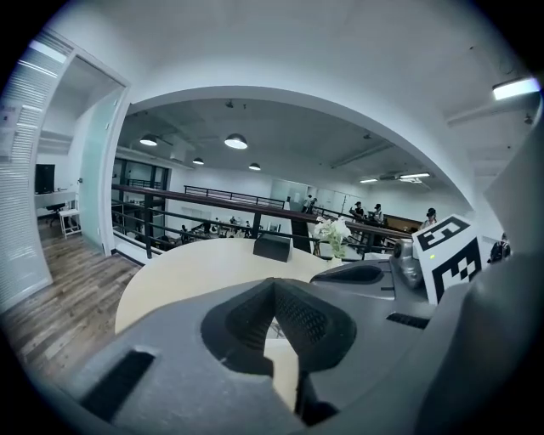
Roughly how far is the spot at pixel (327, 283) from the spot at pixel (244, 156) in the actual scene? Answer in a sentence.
Measured point to point, the spot at pixel (327, 283) and the spot at pixel (244, 156) are 6.39 meters apart.
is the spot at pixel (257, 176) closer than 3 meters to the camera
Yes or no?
no
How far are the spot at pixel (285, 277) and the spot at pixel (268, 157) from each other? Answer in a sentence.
The distance separating the spot at pixel (285, 277) and the spot at pixel (268, 157) is roughly 5.99 meters.
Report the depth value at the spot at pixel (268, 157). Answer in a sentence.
From the look of it, the spot at pixel (268, 157) is 5.73 meters from the camera.
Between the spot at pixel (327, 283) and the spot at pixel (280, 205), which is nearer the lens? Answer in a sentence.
Depth-wise, of the spot at pixel (280, 205) and the spot at pixel (327, 283), the nearer is the spot at pixel (327, 283).
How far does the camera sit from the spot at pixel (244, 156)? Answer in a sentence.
The depth of the spot at pixel (244, 156) is 5.69 meters.
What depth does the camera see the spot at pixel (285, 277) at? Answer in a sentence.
The spot at pixel (285, 277) lies at roughly 0.56 meters from the camera.
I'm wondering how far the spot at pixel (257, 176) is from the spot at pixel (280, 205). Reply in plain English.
Straight-line distance, the spot at pixel (280, 205) to the spot at pixel (257, 176): 1.96 meters.
